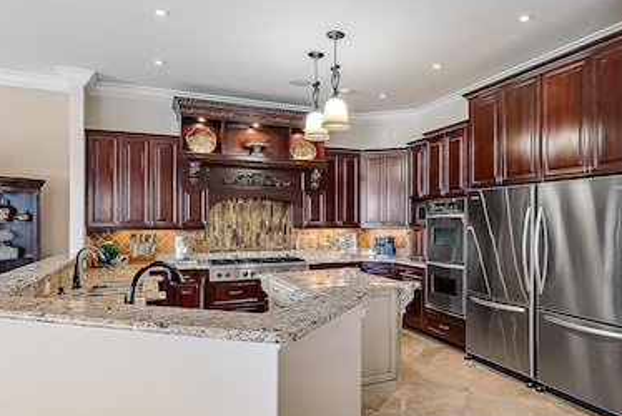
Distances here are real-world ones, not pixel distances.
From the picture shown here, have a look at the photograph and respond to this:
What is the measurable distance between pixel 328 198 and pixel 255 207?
0.97 m

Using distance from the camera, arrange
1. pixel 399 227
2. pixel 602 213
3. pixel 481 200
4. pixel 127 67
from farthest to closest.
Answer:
pixel 399 227, pixel 127 67, pixel 481 200, pixel 602 213

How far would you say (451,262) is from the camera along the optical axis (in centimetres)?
487

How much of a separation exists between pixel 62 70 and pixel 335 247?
3773 millimetres

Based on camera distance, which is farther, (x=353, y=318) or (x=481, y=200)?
(x=481, y=200)

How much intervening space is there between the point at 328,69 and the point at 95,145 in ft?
8.61

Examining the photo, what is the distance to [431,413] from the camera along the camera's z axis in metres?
3.29

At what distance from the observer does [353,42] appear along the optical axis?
4.23m

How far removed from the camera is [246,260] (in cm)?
581

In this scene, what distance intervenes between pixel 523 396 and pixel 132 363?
120 inches

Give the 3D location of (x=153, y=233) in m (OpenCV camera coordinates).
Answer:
(-1.82, 0.32, 5.97)

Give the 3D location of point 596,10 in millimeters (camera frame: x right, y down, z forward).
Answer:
(2126, -1462, 3413)

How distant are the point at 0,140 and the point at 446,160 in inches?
184

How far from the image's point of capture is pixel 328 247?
686cm

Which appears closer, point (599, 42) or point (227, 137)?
point (599, 42)

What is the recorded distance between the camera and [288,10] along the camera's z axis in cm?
366

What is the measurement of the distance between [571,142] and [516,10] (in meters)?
1.06

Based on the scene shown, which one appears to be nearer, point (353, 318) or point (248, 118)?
point (353, 318)

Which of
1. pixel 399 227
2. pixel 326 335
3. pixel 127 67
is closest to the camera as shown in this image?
pixel 326 335

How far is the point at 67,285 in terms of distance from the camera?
3.59 metres

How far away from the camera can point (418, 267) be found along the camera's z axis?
5478mm

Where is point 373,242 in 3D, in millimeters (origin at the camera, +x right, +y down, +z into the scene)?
(943, 507, 6967)

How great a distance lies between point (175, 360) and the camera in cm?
163
